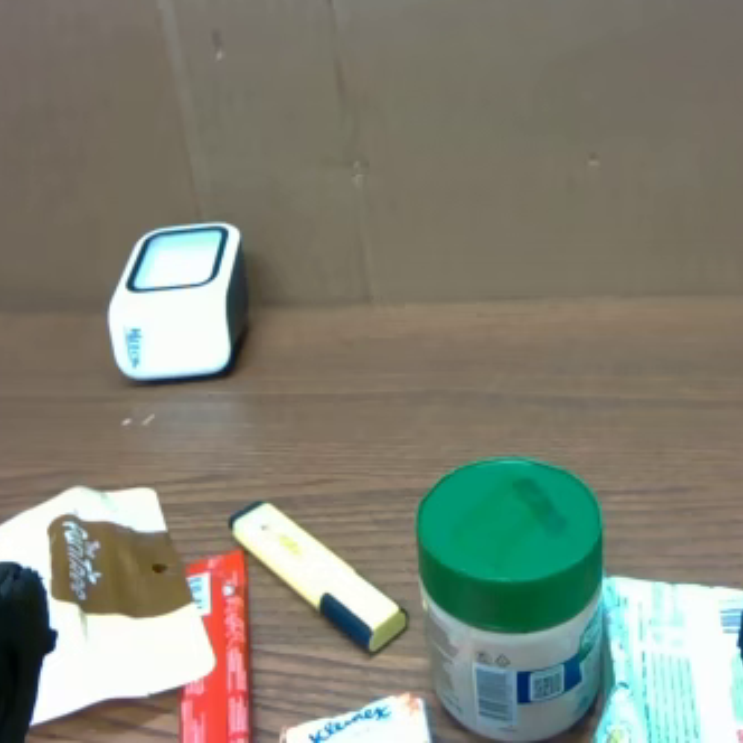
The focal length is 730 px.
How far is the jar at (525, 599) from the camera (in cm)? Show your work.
Physical size ≈ 5.8 cm
Endpoints: (424, 599), (598, 599)
Size in pixels = 598 − 424 = 174 px
Distance from the camera = focal length × physical size ÷ size in pixels = 730 × 5.8 ÷ 174 = 24.3 cm
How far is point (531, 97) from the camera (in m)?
0.556
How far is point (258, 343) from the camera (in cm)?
60.2
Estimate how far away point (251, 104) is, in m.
0.602
